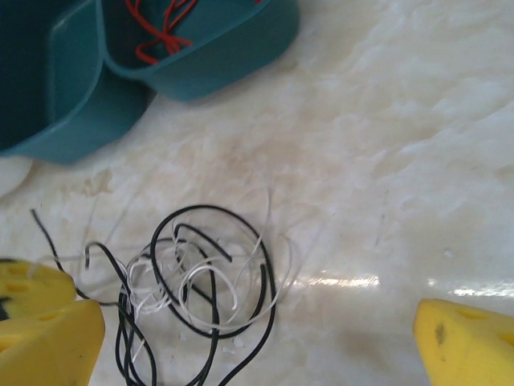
forward gripper travel left to the dark teal plastic tub @ column 236, row 35: 0.171 meters
EE-frame vertical error the dark teal plastic tub @ column 236, row 35: 0.078 meters up
